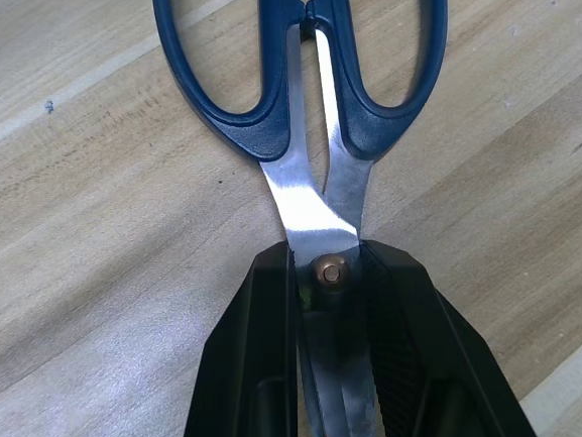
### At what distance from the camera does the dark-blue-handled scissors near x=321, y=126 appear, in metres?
0.111 m

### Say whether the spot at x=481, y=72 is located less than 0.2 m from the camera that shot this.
yes

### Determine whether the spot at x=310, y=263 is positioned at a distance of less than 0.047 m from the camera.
no

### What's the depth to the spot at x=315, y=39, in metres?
0.115 m

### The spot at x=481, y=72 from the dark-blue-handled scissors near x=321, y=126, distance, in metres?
0.053 m

